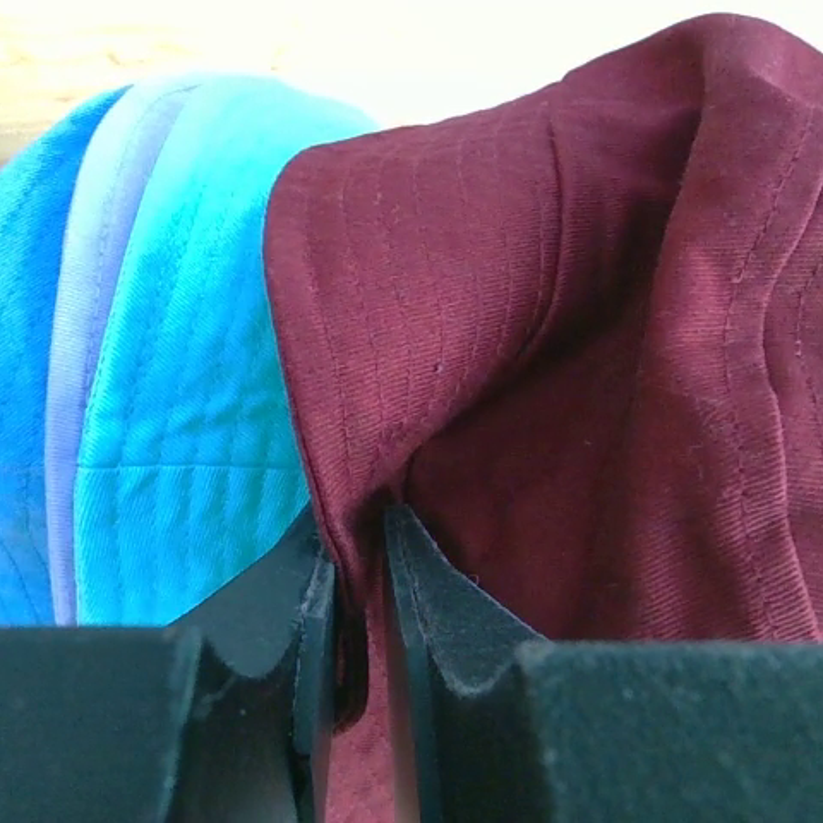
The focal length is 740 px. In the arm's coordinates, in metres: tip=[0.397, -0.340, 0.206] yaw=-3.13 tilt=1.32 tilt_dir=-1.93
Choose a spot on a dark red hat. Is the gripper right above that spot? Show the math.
Dark red hat: at (669, 343)
Going straight down, the gripper lands at: (362, 510)
Offset right in the image ≈ -0.005 m, ignoring height (the point only appears right of the landing spot because of the viewpoint)
Offset up in the image ≈ 0.021 m
Image right, in the arm's axes = (cos(yaw), sin(yaw)) = (cos(-3.13), sin(-3.13)) = (-1.000, -0.012)
Image up, in the arm's axes = (-sin(yaw), cos(yaw)) = (0.012, -1.000)
Move = offset right × image right + offset up × image up = -0.005 × (-1.000, -0.012) + 0.021 × (0.012, -1.000) = (0.005, -0.021) m
Goal = tip + move = (0.397, -0.340) + (0.005, -0.021) = (0.402, -0.361) m
Length of the move = √(0.005² + (-0.021)²) = 0.022 m
Lined up (within 0.02 m)? 0.022 ≥ 0.02, so no
